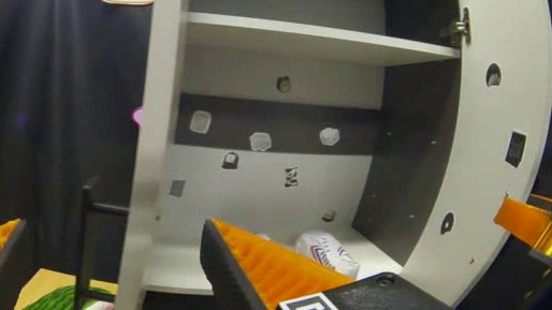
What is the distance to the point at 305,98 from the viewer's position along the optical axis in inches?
26.05

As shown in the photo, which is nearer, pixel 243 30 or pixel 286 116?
pixel 243 30

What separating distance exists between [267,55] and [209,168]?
0.261 m

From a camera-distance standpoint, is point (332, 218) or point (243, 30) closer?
point (243, 30)

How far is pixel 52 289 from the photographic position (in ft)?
1.993

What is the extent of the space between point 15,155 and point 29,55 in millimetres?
293

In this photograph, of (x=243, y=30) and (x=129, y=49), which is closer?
(x=243, y=30)

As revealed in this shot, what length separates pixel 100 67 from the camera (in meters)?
0.744

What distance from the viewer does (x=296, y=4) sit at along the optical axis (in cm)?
60.7

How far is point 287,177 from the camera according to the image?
0.700m

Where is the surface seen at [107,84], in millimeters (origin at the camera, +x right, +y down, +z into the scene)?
(-416, -197, 761)

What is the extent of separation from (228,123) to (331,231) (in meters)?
0.365

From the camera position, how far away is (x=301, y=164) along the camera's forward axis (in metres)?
0.700

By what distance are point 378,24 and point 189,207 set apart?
570 mm

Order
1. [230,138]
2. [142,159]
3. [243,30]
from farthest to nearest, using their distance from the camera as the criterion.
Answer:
[230,138] → [243,30] → [142,159]

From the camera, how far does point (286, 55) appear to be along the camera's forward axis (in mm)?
597

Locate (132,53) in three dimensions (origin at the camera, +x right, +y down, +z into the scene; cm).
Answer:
(-35.0, -28.7, 76.1)

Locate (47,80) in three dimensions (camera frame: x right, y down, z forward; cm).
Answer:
(-57.1, -20.1, 70.6)

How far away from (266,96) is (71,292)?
600 mm

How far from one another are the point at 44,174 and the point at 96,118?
237mm

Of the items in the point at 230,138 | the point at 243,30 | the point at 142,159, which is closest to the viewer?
the point at 142,159

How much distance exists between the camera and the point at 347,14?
0.646m

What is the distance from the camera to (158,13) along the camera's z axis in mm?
158
